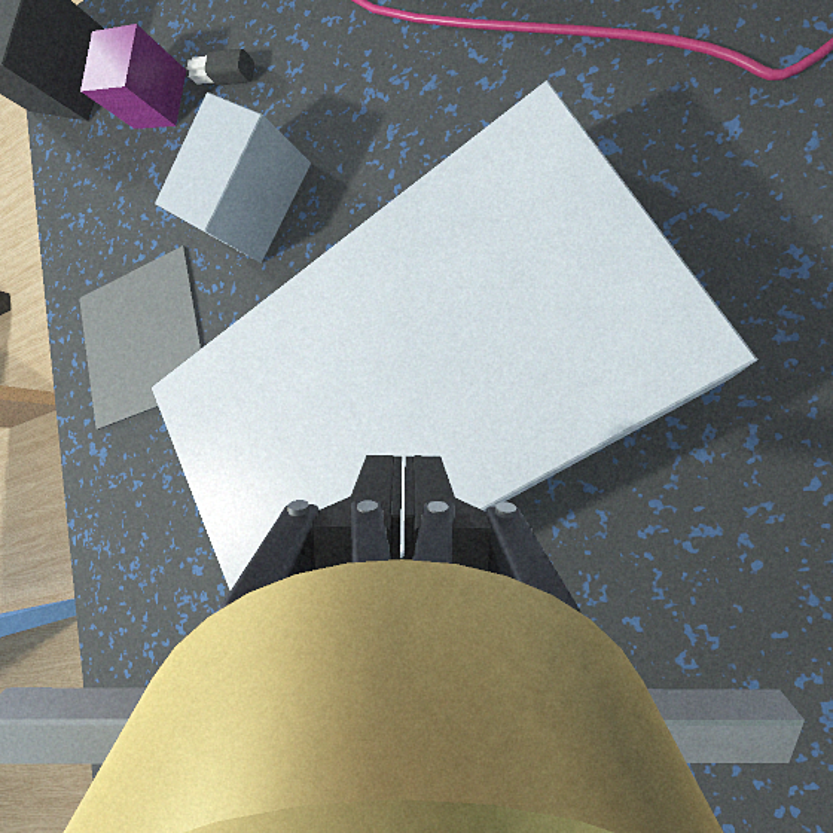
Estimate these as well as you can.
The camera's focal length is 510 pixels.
Question: Where does the tile at column 139, row 335 sit laterally compared with the fingertips?
Answer: The TCP must translate sideways to align with the tile at column 139, row 335, by 16.3 cm to the left.

Question: How far should the hand move laterally to line up with the cube at column 133, row 78?
Answer: Measured left/right from the fingertips, the cube at column 133, row 78 sits 15.3 cm to the left.

Question: Tell me how to nudge the arm so it's aiming right at the box at column 45, row 55.
Answer: Lining up the fingers on the box at column 45, row 55 means moving them 22.2 cm to the left and 17.2 cm up.

Question: How far apart are the fingertips and the block at column 234, row 176?
Answer: The Euclidean distance from the gripper fingertips to the block at column 234, row 176 is 18.4 cm.

Question: State the lateral offset of the plug with respect to the gripper tips.
Answer: Compared with the fingertips, the plug sits off to the side by 10.4 cm to the left.

Question: tcp to the tile at column 139, row 335 along the approach axis, how far
Answer: The along-axis distance from the fingertips to the tile at column 139, row 335 works out to 18.0 cm.

